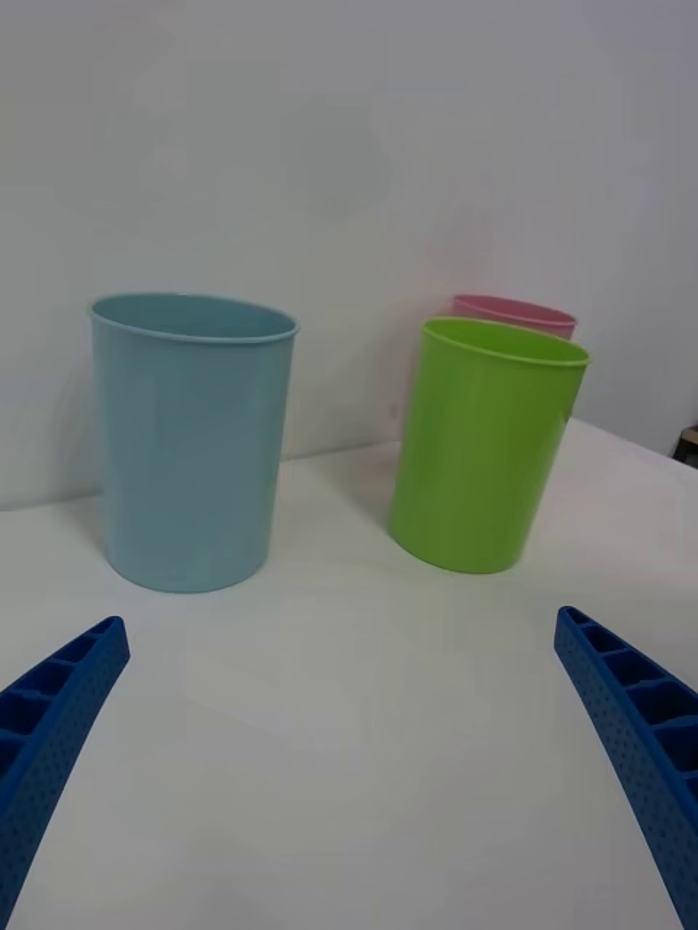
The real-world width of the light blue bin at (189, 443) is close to 6 inches.
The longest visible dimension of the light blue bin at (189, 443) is 11 inches.
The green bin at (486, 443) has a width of 6 inches.
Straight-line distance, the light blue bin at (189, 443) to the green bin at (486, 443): 10 inches.
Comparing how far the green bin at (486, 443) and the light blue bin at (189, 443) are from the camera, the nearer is the light blue bin.
